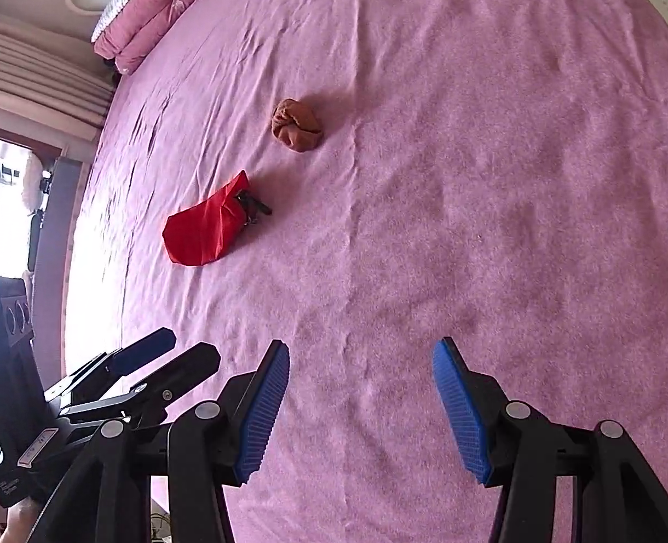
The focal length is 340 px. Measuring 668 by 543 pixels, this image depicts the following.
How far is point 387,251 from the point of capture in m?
0.28

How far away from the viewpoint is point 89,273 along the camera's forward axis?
3.063ft

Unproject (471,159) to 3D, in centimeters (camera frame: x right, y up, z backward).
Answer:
(11.3, 9.3, -25.2)

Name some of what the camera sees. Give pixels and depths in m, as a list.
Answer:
- ball [297,125]: 0.341 m
- pouch [205,229]: 0.458 m

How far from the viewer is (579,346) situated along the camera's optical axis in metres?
0.18

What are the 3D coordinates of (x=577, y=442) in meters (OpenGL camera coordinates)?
(0.064, -0.047, -0.063)

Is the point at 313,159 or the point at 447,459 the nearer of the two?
the point at 447,459

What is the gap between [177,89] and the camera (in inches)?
27.56

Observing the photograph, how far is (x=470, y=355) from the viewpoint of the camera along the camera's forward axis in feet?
0.76

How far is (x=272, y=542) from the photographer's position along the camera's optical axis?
31.6 cm

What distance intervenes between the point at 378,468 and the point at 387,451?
0.02 meters

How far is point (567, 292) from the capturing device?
0.20 meters

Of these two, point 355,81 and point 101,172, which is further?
point 101,172

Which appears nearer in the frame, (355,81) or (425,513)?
(425,513)

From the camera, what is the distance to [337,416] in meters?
0.29

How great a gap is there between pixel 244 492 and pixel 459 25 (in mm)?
605

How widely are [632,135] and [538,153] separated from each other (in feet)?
0.29

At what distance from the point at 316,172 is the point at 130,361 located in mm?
260
